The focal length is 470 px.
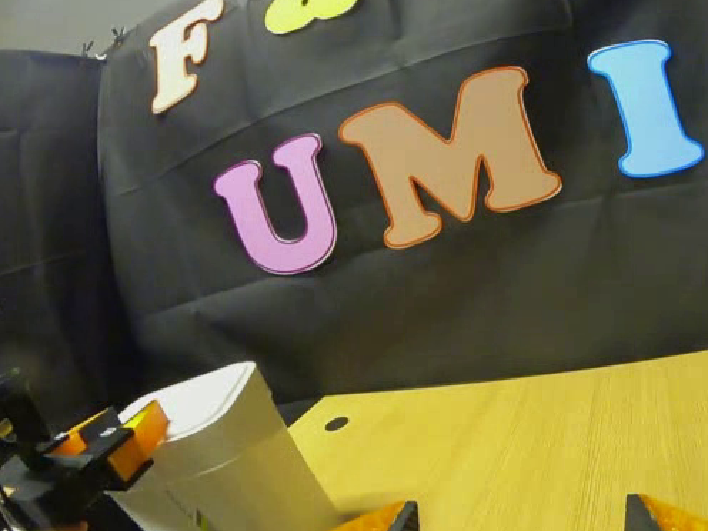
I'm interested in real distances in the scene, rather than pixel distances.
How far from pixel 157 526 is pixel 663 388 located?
2.467 ft

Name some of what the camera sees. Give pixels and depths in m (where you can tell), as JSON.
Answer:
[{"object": "bin", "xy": [220, 476]}, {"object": "table", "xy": [591, 497], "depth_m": 0.429}]

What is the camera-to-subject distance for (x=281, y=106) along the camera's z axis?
970mm

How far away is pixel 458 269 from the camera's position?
87.2 cm

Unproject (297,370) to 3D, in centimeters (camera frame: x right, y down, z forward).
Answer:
(-14.5, 27.8, 112.7)

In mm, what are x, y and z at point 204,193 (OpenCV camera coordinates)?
(-381, -210, 1129)

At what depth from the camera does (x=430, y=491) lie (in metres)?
0.573

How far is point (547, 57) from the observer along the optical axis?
0.712 metres

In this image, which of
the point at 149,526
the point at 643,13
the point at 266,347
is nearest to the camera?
the point at 149,526

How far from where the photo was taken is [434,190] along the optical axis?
2.819 ft

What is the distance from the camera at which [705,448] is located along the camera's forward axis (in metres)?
0.411

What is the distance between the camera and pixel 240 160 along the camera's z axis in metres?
1.054

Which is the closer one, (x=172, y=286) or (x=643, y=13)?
(x=643, y=13)

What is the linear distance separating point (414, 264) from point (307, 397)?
1.623 ft

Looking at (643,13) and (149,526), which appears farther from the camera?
(643,13)

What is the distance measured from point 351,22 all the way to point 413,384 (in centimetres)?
88.3

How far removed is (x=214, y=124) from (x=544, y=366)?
0.973 meters

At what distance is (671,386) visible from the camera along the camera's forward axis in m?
0.591
